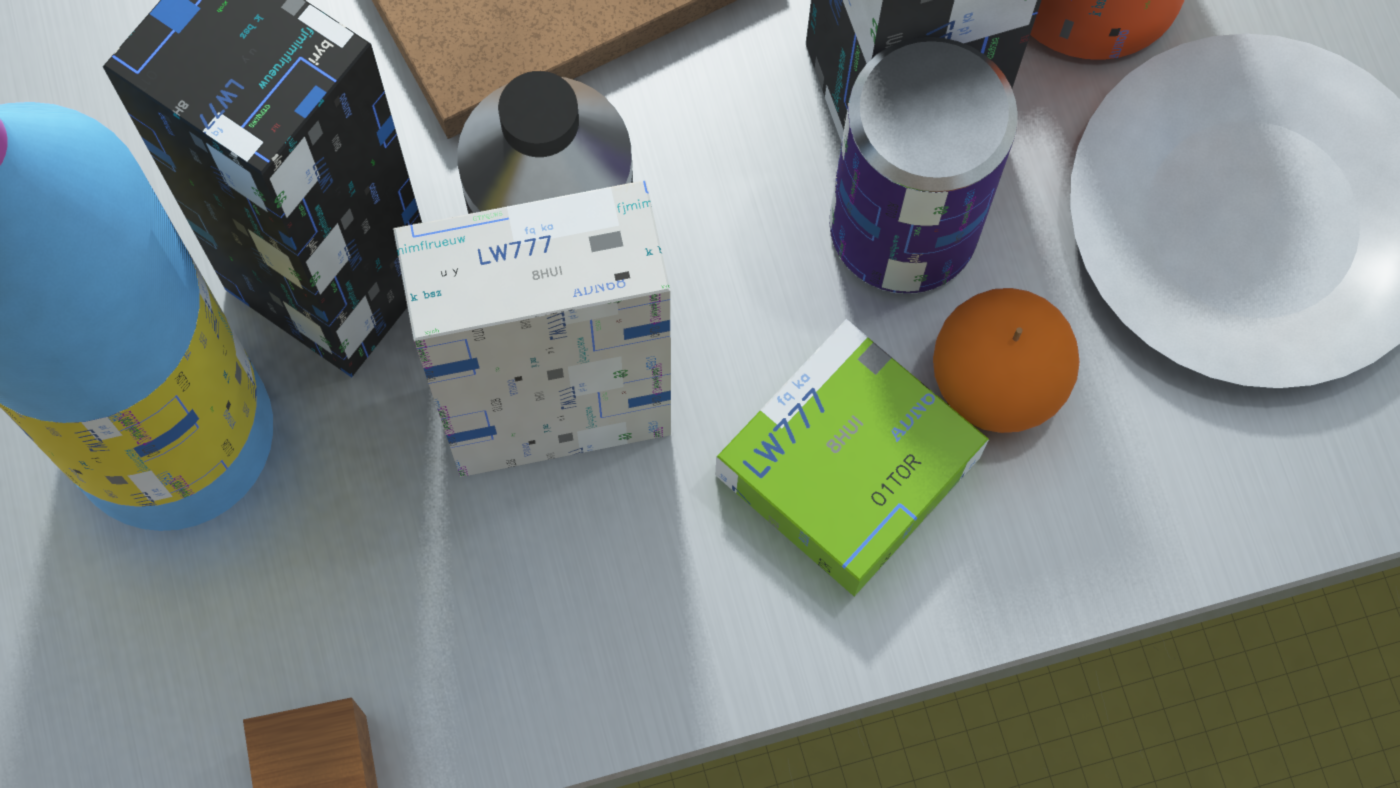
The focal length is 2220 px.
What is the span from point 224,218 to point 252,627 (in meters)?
0.182

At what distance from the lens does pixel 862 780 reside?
69.24 inches

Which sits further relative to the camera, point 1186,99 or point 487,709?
point 1186,99

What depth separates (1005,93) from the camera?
2.841ft

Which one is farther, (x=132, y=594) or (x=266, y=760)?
(x=132, y=594)

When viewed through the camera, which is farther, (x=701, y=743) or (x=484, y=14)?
(x=484, y=14)

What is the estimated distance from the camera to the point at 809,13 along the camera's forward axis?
0.976m

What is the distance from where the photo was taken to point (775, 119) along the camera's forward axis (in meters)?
0.995

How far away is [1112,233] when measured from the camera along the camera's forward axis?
0.967 m

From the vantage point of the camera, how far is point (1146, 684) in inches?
70.26

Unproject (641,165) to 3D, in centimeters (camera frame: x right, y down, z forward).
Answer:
(-2.6, -10.2, 98.7)

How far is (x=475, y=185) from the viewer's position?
86.9 cm

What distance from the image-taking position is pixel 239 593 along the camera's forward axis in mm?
926

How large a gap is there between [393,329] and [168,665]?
171 millimetres

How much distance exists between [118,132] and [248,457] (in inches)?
6.91

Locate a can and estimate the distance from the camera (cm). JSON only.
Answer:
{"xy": [920, 163], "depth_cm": 85.7}

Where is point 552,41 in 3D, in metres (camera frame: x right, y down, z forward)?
(-0.065, -0.156, 0.983)

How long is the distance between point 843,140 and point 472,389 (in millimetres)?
184
